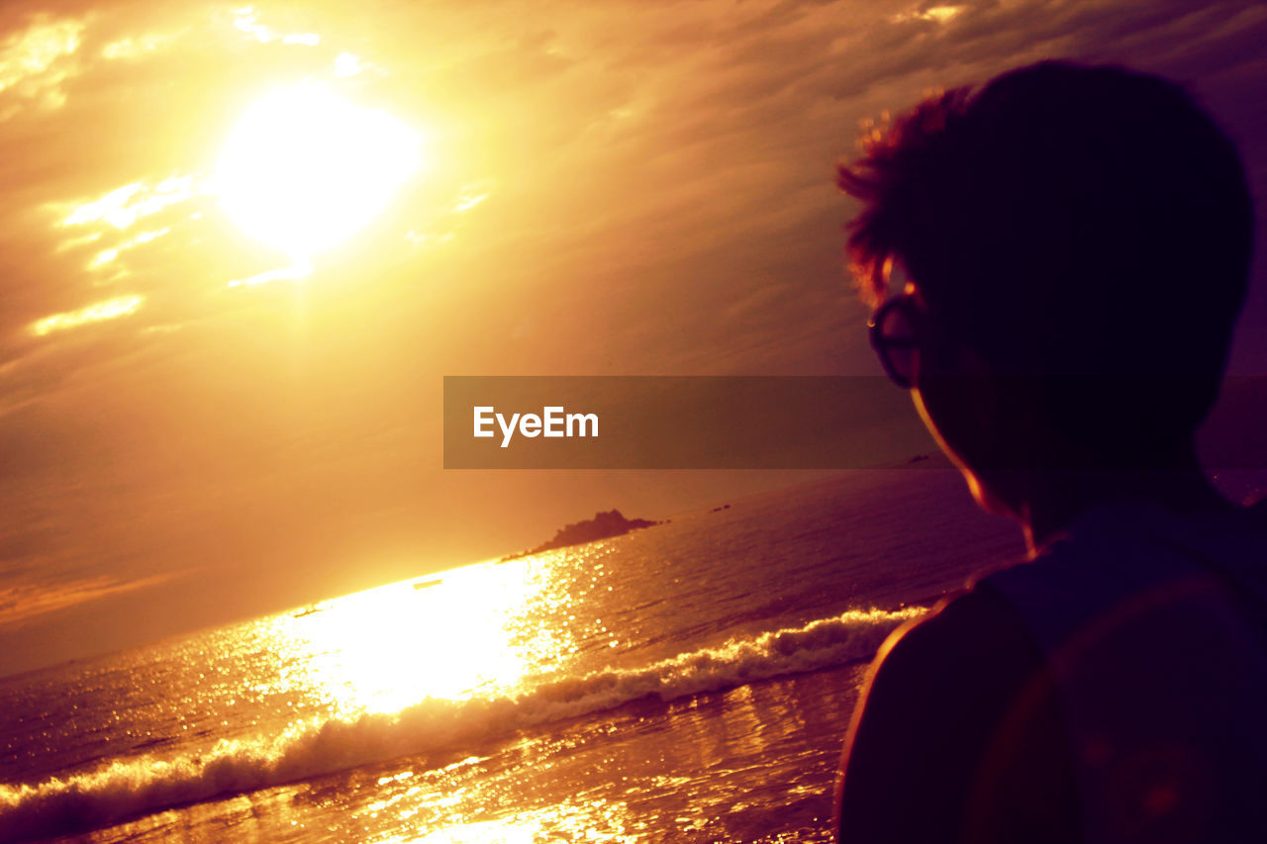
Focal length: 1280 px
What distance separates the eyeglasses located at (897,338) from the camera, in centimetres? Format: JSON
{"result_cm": 66.6}
